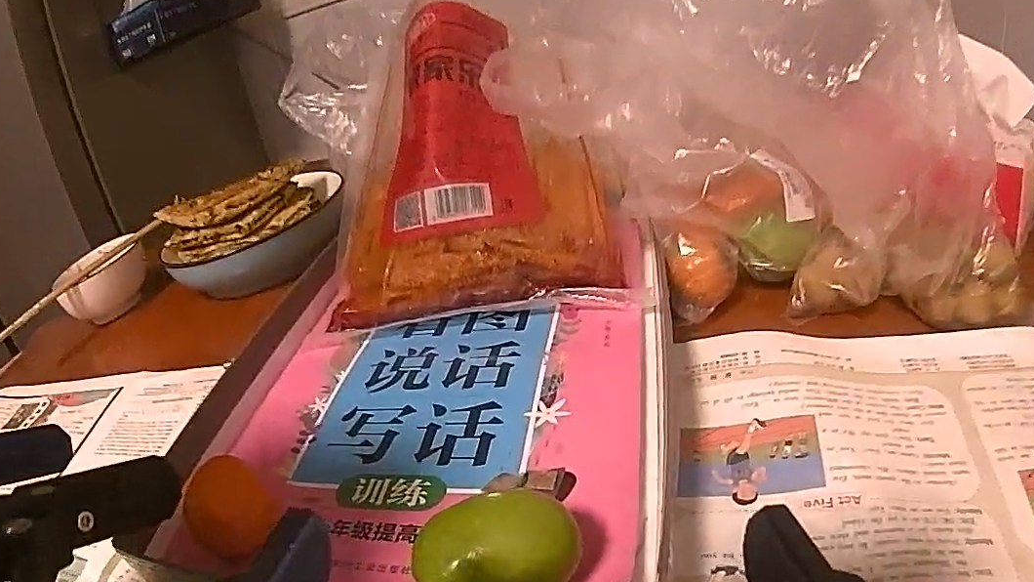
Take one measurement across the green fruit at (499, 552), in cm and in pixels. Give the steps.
Physical size ≈ 5.2 cm
Edge pixels: (412, 555), (580, 550)
Size in the image = √((580 − 412)² + (555 − 550)²) = 168 px
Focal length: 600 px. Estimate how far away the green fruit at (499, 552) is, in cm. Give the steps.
Depth = focal length × physical size ÷ size in the image = 600 × 5.2 ÷ 168 = 18.6 cm
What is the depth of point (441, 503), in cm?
23.7
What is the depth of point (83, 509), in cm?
11.1
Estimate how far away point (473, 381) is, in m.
0.30
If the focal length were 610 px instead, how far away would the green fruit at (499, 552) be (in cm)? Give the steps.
Depth = focal length × physical size ÷ size in the image = 610 × 5.2 ÷ 168 = 18.9 cm
